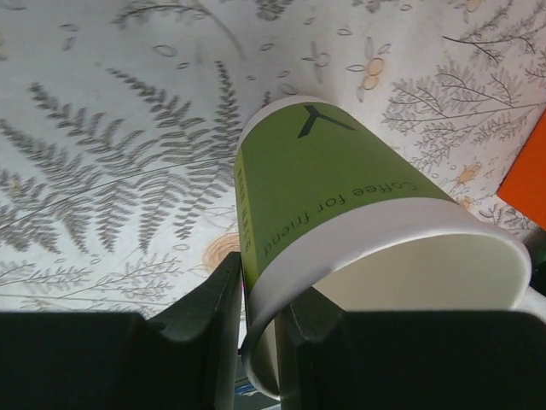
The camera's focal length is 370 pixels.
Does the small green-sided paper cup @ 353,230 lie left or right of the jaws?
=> Right.
